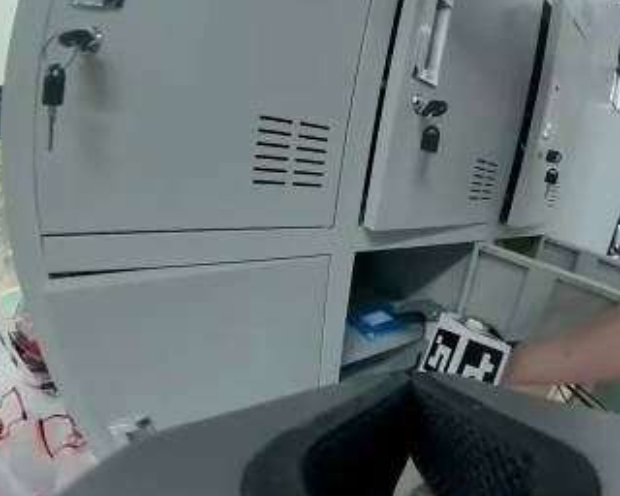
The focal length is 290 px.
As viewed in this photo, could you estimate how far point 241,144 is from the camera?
24.9 centimetres

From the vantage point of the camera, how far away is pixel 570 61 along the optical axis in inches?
13.74

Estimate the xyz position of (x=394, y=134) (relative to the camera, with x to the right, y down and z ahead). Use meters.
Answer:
(0.080, -0.115, 0.272)

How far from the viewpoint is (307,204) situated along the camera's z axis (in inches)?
11.50

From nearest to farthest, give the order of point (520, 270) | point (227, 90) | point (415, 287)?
1. point (227, 90)
2. point (520, 270)
3. point (415, 287)

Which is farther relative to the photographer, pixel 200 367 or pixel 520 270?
pixel 520 270

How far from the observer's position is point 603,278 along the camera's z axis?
17.31 inches

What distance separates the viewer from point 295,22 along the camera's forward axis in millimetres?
221

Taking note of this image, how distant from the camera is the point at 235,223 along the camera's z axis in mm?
273

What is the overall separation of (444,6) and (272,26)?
190mm

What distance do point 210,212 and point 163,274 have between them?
0.217 feet

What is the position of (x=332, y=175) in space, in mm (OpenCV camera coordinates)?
(20, -73, 290)

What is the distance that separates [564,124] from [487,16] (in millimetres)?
315

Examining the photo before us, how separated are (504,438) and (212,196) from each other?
257mm

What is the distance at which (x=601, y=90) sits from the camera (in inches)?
18.50

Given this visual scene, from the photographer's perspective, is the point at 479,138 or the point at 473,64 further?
the point at 479,138

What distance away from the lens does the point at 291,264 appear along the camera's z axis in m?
0.307

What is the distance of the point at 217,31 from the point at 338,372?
0.409m

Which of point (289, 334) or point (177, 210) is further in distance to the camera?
point (289, 334)

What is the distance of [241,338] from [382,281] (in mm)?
476

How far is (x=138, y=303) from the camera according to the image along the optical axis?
0.248 m

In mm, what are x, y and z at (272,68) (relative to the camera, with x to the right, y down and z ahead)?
(-39, -150, 232)

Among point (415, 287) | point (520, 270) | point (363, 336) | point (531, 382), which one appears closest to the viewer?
point (531, 382)
